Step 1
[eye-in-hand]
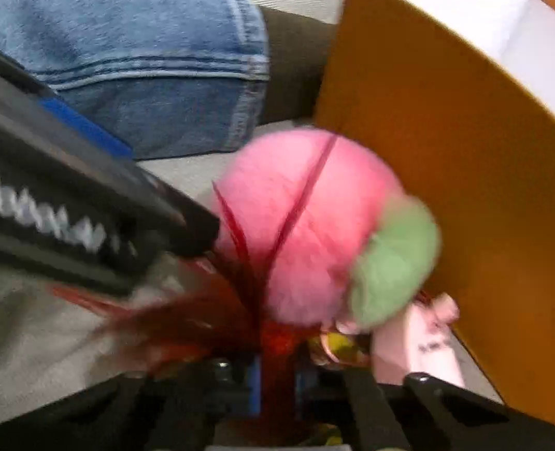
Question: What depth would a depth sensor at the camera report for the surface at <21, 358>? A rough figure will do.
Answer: 160 millimetres.

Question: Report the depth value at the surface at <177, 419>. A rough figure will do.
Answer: 63 millimetres.

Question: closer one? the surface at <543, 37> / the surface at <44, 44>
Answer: The surface at <44, 44>.

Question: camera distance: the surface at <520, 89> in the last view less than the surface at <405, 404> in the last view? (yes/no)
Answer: No.

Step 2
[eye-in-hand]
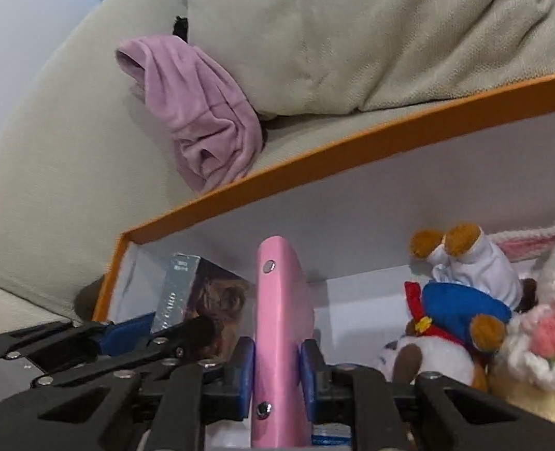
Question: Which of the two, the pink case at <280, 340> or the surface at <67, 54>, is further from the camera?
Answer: The surface at <67, 54>.

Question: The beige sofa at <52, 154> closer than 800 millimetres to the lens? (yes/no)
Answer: Yes.

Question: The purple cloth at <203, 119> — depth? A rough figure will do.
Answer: 366 millimetres.

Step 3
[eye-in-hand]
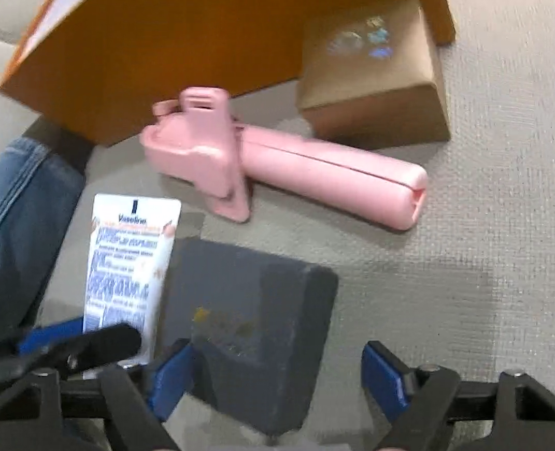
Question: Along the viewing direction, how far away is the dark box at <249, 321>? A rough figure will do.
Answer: 138 millimetres.

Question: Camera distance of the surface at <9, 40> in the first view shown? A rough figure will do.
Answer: 145 millimetres.

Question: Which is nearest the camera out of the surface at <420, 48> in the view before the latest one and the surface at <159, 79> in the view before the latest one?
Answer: The surface at <420, 48> in the view before the latest one.

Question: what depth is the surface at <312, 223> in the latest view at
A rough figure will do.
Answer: 175 millimetres.

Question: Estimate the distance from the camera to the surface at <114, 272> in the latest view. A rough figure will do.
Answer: 162 millimetres.

